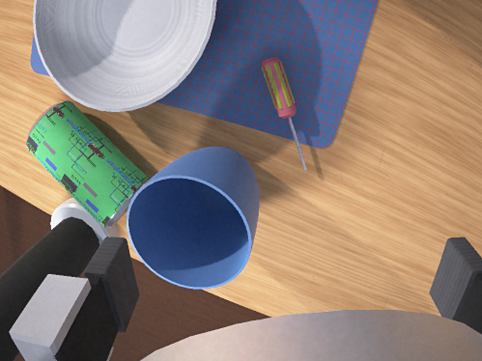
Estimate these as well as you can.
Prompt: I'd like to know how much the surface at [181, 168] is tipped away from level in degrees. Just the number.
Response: 89

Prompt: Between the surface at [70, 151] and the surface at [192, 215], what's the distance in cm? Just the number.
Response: 13.0

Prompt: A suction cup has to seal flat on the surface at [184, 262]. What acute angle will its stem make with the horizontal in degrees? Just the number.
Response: 2

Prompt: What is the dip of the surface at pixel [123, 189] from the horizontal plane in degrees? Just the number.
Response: 50

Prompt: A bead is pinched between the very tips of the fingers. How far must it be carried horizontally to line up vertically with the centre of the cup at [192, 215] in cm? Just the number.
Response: 9.4

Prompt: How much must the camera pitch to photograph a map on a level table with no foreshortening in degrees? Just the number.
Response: 24

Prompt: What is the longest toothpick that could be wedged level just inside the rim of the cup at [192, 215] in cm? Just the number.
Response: 8.9

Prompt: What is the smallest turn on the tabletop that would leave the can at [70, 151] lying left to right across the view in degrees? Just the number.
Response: 43

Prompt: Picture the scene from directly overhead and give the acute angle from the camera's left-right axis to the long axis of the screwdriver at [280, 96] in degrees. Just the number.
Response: 70

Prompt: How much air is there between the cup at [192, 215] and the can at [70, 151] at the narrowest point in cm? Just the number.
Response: 2.4

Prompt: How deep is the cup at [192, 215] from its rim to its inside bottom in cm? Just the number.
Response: 10.4

